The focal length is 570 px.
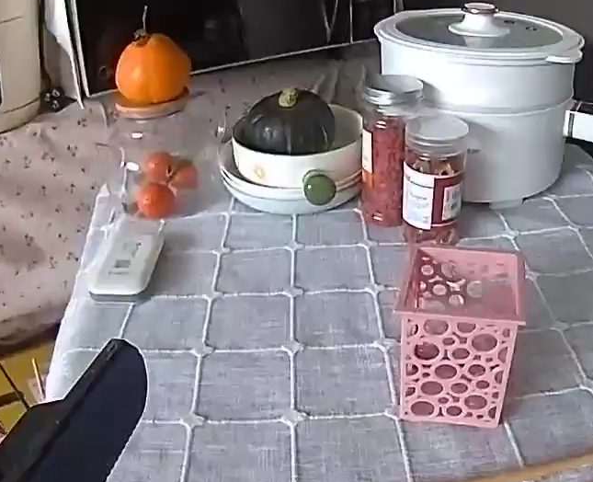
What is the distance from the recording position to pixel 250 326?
46.1 centimetres

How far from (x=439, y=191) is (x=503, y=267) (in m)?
0.16

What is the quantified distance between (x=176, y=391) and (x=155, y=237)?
19.0 cm

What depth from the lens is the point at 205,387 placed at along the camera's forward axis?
16.03 inches

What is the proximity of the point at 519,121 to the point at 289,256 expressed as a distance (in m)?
0.26

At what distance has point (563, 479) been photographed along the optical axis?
0.30m

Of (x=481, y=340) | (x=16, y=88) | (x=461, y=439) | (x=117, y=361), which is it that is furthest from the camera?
(x=16, y=88)

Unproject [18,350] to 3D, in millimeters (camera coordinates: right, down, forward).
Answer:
(-388, 157, 711)

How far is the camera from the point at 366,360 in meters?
0.42

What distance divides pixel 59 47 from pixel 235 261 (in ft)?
1.27

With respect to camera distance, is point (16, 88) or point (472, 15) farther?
point (16, 88)

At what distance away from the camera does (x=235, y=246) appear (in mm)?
563

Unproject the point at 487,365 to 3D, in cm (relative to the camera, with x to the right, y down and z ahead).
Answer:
(11.3, 7.7, 32.3)

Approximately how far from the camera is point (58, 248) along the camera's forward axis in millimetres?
727

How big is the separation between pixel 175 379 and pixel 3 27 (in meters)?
0.49

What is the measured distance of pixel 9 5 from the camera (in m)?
0.60

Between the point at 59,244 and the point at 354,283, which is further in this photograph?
the point at 59,244

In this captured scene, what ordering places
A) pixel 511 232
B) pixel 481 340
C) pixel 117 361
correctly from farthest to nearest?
pixel 511 232 > pixel 481 340 > pixel 117 361

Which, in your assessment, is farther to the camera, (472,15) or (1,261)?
(1,261)

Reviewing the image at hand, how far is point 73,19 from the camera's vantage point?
581 millimetres

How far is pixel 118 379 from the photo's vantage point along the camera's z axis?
0.336 feet

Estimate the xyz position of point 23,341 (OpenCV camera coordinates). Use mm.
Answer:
(-384, 145, 720)

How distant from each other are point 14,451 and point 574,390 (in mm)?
384
